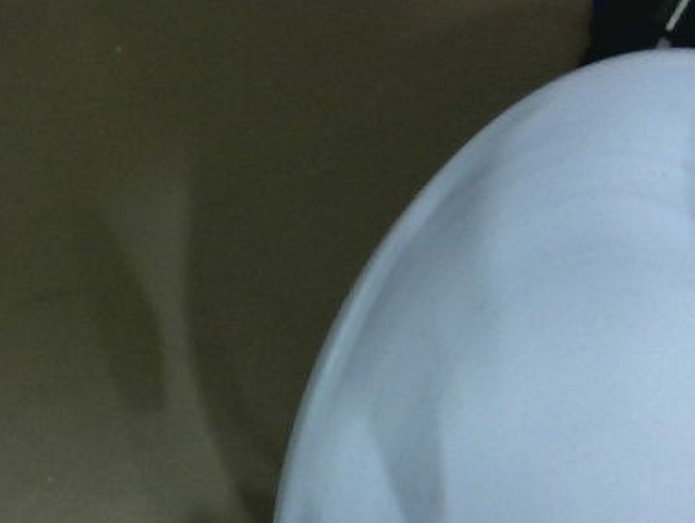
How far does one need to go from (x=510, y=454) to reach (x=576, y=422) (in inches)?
0.65

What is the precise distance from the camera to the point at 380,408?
0.163m

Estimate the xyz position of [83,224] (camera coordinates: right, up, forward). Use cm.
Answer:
(-5.9, 0.8, 18.6)

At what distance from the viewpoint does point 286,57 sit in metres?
0.196

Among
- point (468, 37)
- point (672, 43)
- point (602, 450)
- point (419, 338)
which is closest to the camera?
point (419, 338)

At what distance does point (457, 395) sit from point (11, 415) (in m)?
0.100

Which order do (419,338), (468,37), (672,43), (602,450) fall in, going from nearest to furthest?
(419,338), (602,450), (468,37), (672,43)

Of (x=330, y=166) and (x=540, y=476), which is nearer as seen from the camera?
(x=540, y=476)

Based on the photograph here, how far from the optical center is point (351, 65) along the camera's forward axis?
202 mm

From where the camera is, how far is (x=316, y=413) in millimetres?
154

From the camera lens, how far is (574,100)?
0.545 feet

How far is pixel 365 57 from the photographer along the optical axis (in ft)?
0.665

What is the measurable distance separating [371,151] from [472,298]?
0.180 ft

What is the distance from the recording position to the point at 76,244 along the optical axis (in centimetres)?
18.6

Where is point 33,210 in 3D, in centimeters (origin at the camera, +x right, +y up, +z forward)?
(-6.9, 1.1, 18.1)

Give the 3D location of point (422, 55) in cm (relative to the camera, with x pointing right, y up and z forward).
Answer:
(1.8, 4.9, 20.8)

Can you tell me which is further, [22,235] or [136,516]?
[136,516]

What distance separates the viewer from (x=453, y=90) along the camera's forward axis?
0.213 metres

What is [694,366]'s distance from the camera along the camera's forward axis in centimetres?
19.5

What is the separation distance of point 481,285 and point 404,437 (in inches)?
1.32

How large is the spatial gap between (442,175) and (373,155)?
51mm

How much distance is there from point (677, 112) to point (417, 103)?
60 mm
